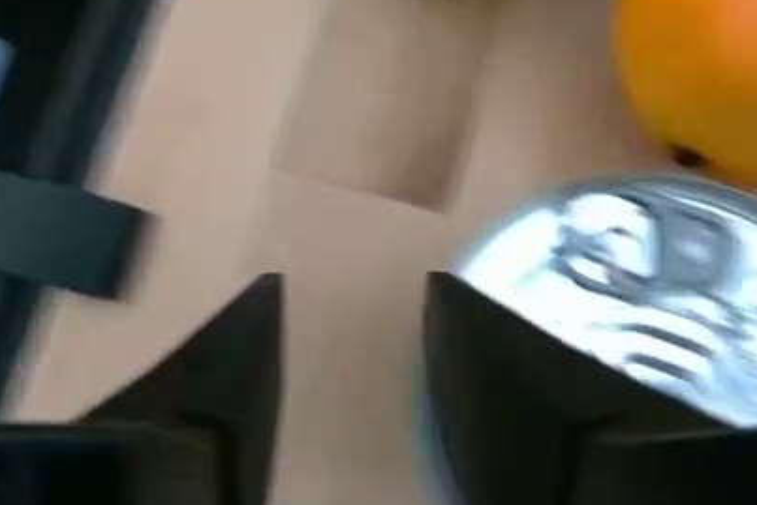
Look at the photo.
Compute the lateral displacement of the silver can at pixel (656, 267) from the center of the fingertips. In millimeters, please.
57 millimeters right.
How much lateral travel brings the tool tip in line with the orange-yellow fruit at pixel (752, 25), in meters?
0.066 meters right.
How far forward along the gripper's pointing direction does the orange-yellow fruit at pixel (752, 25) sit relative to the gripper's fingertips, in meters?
0.008 meters.
